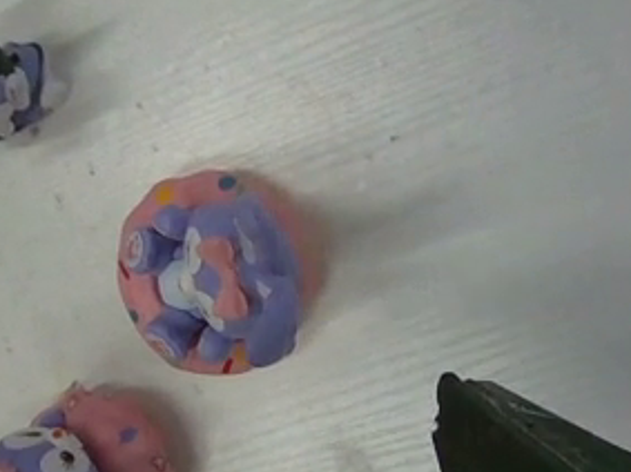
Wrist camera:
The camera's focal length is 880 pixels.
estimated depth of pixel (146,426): 27.0cm
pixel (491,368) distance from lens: 25.6cm
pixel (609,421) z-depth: 24.9cm
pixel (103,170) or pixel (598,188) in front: pixel (598,188)
